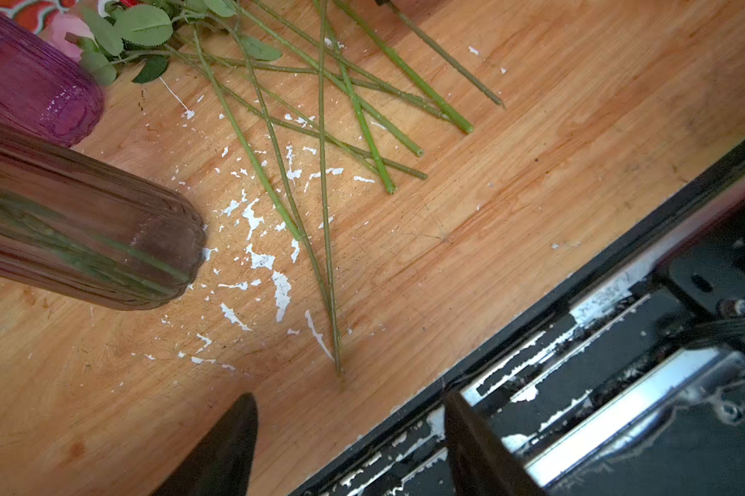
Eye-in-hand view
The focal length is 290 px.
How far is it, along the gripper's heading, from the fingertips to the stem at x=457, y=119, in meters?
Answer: About 0.191 meters
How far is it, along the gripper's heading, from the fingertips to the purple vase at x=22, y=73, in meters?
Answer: About 0.272 meters
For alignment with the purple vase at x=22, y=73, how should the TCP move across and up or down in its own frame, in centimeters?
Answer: Left 32.4 centimeters, then up 10.3 centimeters
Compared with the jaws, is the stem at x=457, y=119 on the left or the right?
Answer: Right
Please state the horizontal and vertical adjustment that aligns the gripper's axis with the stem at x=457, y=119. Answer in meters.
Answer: Right 0.094 meters, then up 0.069 meters
